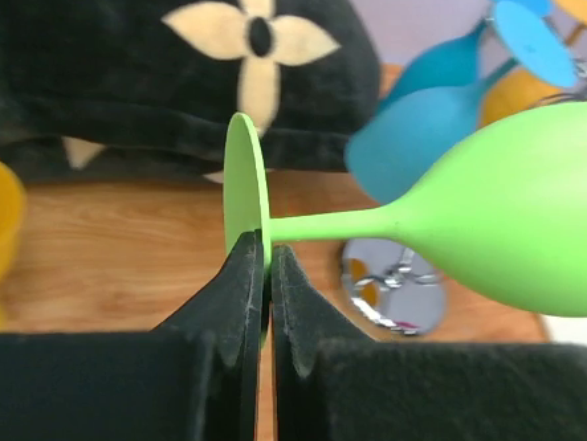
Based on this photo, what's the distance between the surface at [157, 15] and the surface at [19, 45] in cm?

Approximately 10.8 centimetres

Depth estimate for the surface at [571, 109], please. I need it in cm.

Approximately 17.4 centimetres

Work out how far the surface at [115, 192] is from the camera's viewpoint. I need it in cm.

Approximately 54.6 centimetres

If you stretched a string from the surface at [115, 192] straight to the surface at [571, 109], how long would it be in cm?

Approximately 46.8 centimetres

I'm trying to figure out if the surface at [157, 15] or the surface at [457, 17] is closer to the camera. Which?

The surface at [157, 15]

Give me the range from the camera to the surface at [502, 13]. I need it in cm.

Approximately 34.0 centimetres

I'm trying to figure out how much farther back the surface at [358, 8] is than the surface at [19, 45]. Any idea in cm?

Approximately 50.0 centimetres

